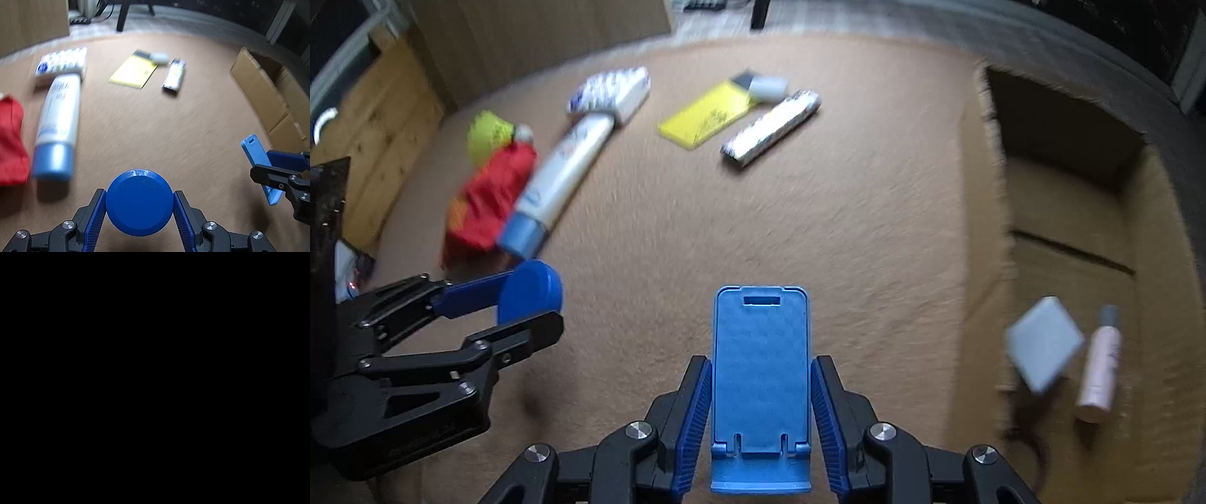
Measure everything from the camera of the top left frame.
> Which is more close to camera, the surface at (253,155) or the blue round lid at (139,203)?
The blue round lid at (139,203)
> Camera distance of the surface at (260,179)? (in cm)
14.1 centimeters
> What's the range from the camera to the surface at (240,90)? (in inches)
12.7 inches
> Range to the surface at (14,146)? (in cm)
13.8 centimeters
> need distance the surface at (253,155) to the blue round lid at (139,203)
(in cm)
13.2 centimeters
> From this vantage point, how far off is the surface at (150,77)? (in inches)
10.9 inches
